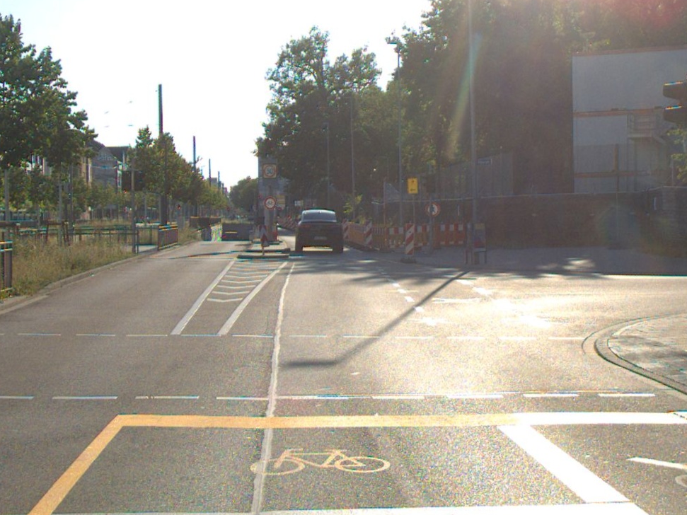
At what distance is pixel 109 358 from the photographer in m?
12.7

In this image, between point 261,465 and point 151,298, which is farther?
point 151,298

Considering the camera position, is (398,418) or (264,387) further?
(264,387)

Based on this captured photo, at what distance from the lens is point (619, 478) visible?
6965 mm

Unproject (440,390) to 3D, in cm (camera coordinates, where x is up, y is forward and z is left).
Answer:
(-116, 1056, -90)

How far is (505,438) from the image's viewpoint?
8340 millimetres

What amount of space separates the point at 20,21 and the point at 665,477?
2637 cm

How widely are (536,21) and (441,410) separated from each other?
210 ft

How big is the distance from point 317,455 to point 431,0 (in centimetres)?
7006

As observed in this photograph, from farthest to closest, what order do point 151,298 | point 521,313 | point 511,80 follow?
point 511,80 > point 151,298 > point 521,313

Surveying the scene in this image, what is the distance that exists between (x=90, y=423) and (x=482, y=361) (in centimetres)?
513

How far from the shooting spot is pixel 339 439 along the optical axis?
26.8ft

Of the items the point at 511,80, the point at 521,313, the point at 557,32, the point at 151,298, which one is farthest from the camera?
the point at 557,32

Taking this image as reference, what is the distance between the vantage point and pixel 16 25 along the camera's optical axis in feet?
98.4

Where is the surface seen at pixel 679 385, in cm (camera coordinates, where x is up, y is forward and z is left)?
(-116, 1086, -320)

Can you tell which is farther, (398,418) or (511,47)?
(511,47)

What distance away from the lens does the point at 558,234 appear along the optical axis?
4818cm

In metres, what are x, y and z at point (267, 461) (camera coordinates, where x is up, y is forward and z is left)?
(-1.26, 7.46, 0.49)

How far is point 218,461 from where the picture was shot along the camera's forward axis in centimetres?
745

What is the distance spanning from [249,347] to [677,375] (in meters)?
4.97

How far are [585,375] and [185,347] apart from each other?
4835 millimetres

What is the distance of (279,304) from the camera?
19676 millimetres

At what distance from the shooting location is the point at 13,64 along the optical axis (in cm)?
2976
